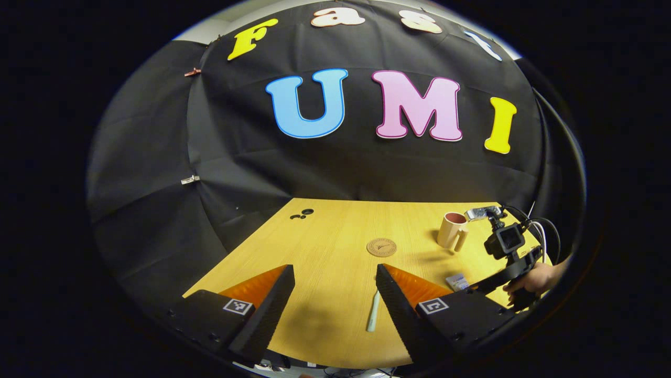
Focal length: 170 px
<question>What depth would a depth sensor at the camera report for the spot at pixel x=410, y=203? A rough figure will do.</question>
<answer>28 inches</answer>
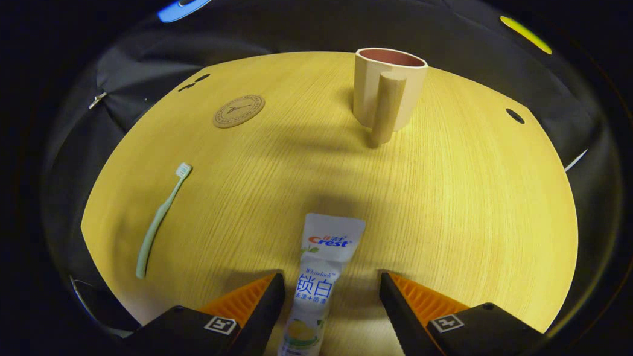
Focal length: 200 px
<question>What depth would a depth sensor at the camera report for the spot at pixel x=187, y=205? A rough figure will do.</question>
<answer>8 inches</answer>
